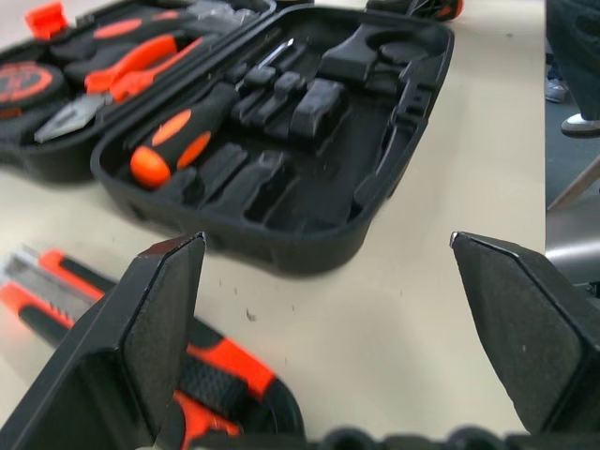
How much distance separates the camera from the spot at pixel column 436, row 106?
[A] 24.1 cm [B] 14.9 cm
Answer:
A
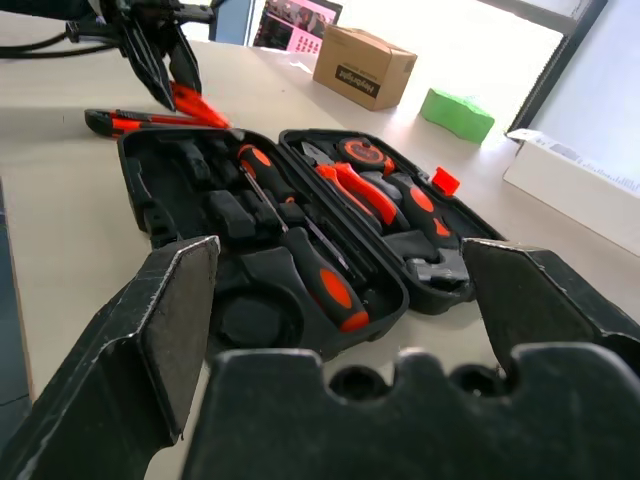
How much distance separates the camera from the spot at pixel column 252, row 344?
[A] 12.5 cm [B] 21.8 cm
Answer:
B
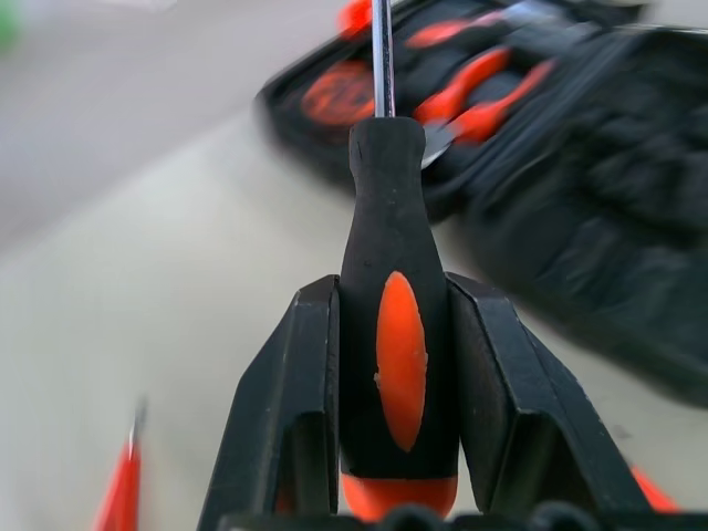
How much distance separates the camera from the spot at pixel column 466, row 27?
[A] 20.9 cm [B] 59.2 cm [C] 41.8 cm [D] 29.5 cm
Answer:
D
